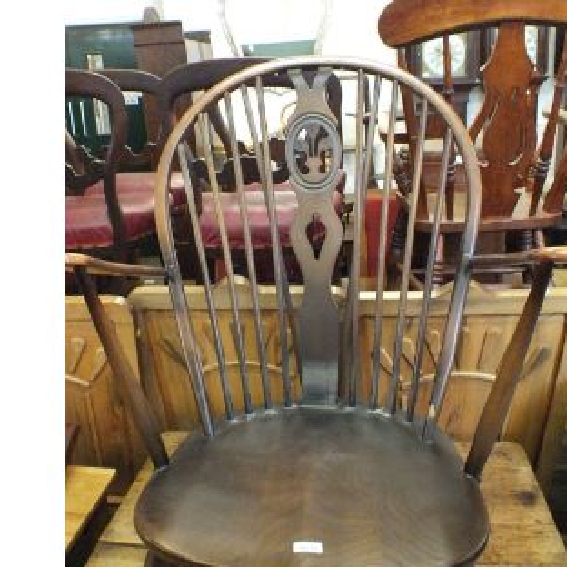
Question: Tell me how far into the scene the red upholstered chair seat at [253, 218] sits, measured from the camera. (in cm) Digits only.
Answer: 220.1

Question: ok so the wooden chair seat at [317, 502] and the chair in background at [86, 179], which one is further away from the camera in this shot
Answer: chair in background

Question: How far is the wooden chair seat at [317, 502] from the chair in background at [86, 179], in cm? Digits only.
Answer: 110.4

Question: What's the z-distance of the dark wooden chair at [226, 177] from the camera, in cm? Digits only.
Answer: 224.5

